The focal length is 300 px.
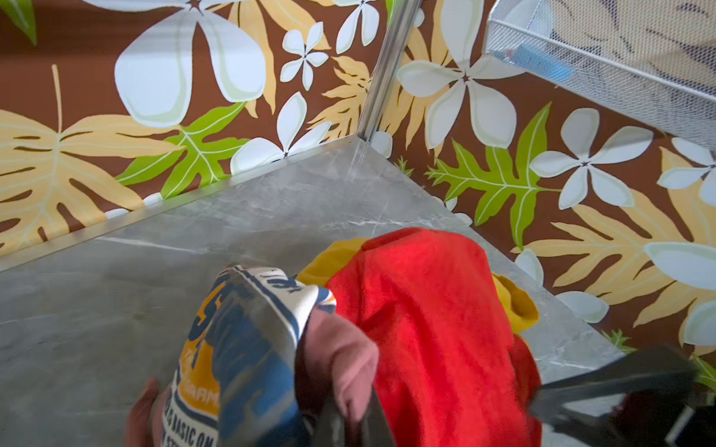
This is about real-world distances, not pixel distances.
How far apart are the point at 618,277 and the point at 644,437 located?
1.415 feet

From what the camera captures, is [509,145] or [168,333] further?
[509,145]

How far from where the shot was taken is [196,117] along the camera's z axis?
0.395m

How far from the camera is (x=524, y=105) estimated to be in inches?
19.70

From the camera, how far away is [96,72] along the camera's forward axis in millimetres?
291

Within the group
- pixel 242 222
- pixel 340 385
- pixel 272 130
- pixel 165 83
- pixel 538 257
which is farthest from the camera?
pixel 538 257

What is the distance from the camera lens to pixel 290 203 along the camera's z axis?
47.7 cm

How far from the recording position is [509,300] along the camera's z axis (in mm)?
276

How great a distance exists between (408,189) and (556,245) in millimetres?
278

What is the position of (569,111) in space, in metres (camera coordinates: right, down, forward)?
(0.317, -0.157, 0.465)

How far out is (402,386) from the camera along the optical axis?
0.134 meters

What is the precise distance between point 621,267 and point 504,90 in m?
0.328

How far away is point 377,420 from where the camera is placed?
0.074 meters

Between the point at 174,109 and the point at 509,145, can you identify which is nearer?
the point at 174,109

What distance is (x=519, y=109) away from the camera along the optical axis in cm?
50.7

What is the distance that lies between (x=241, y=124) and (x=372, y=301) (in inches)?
15.39

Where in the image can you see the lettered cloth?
(243,360)

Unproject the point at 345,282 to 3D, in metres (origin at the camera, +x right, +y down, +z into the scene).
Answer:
(-0.008, 0.034, 0.181)
